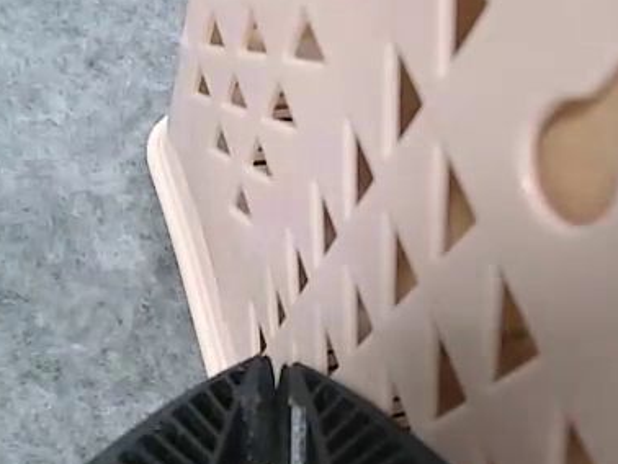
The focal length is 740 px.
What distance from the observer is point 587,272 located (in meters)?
0.08

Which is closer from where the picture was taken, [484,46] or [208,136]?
[484,46]

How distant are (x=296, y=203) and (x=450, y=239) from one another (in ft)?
0.16

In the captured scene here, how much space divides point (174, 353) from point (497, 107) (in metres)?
0.12

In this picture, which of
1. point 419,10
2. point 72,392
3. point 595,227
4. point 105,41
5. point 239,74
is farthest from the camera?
point 105,41

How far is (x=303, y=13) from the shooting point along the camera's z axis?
0.12 metres

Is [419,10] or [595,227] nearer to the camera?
[595,227]

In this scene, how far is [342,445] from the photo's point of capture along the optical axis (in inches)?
4.29

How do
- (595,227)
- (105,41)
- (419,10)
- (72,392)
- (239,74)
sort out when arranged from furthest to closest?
(105,41) → (72,392) → (239,74) → (419,10) → (595,227)

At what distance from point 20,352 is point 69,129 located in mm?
65

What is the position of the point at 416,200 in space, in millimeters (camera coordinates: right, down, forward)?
(14, -4, 99)

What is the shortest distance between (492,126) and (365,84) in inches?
1.12

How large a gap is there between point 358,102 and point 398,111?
1.0cm

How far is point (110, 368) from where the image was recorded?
178 mm

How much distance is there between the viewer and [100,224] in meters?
0.20

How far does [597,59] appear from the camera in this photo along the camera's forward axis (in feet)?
0.23

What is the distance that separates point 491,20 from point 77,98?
159mm

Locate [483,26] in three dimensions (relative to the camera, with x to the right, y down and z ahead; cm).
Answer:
(1.9, -2.3, 8.2)

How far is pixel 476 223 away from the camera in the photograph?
0.291ft

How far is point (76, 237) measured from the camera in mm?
193

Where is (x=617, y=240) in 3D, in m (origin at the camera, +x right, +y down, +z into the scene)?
(0.030, 0.001, 0.072)

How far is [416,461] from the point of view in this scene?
0.10 meters

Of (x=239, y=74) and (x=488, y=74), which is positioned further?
(x=239, y=74)
